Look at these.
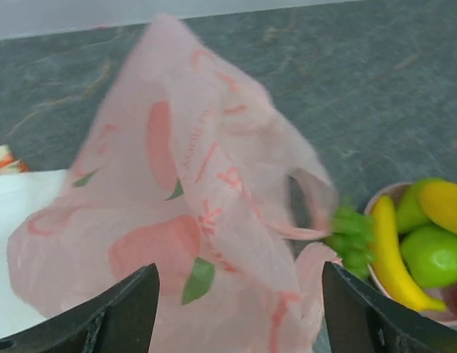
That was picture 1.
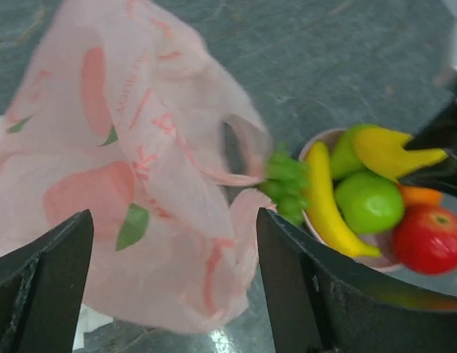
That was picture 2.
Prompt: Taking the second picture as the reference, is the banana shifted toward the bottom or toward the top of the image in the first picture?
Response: toward the bottom

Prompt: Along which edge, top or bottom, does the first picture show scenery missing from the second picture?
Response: top

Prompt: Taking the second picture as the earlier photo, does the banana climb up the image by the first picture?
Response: no

